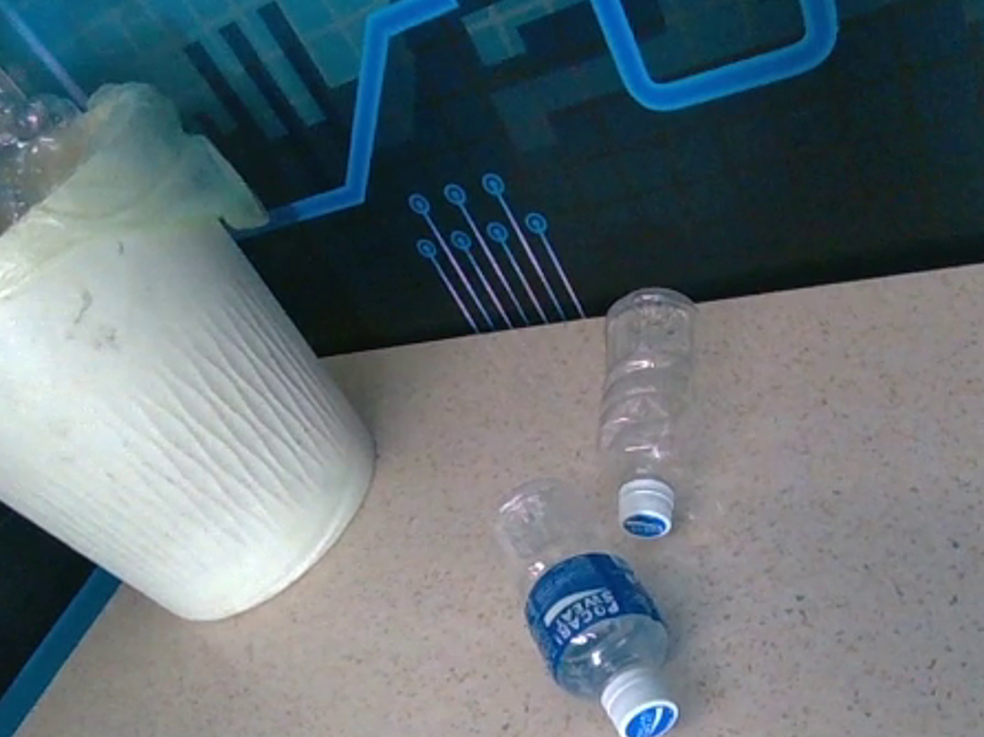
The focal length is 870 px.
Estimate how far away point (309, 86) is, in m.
0.633
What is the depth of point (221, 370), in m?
0.565
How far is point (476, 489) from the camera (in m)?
0.619
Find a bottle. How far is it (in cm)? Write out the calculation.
Pixel: (599, 632)
Opposite edges: (535, 639), (641, 586)
Size in pixels = sqrt((641 - 535)^2 + (639 - 586)^2) = 119 px
Real size ≈ 5.9 cm
Depth = focal length * real size / size in pixels = 870 * 5.9 / 119 = 43.1 cm
